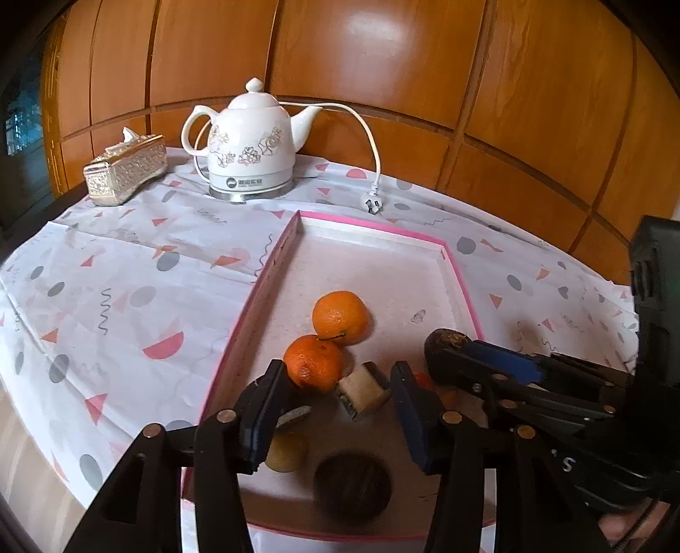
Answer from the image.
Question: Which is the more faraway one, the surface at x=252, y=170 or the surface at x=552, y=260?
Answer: For the surface at x=252, y=170 versus the surface at x=552, y=260, the deeper object is the surface at x=552, y=260.

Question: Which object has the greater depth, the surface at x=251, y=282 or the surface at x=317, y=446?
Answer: Measured from the camera, the farther of the surface at x=251, y=282 and the surface at x=317, y=446 is the surface at x=251, y=282.

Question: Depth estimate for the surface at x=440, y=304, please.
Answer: In camera coordinates, the surface at x=440, y=304 has a depth of 0.255 m.

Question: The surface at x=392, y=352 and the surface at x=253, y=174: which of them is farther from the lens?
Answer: Between the surface at x=392, y=352 and the surface at x=253, y=174, the object deeper in the scene is the surface at x=253, y=174.

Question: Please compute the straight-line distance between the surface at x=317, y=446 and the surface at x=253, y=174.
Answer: The surface at x=317, y=446 and the surface at x=253, y=174 are 0.355 m apart.

